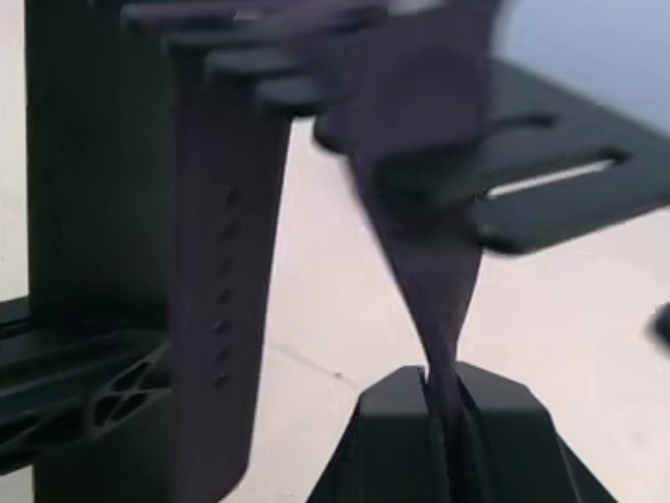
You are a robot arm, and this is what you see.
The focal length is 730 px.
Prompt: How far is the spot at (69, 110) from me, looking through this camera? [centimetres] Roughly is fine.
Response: 12 cm

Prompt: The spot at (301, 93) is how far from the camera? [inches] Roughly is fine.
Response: 3 in

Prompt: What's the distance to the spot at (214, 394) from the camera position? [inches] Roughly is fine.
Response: 5 in

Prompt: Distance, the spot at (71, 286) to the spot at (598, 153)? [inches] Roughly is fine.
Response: 4 in

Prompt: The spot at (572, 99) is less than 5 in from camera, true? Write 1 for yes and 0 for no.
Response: 1

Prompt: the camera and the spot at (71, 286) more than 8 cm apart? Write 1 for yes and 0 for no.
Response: 1

